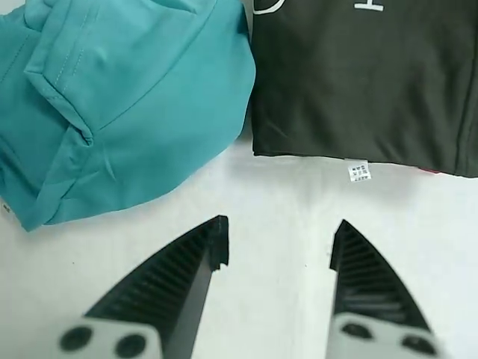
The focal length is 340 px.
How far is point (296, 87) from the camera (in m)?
0.217
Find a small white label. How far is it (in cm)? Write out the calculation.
Pixel: (360, 172)
Endpoints: (356, 161), (361, 181)
Size in the image = √((361 − 356)² + (181 − 161)²) = 21 px
Real size ≈ 1.3 cm
Depth = focal length × real size ÷ size in the image = 340 × 1.3 ÷ 21 = 21.0 cm
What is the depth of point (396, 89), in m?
0.217
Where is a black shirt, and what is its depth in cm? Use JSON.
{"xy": [358, 83], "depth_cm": 21.7}
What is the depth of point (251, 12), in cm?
25.9
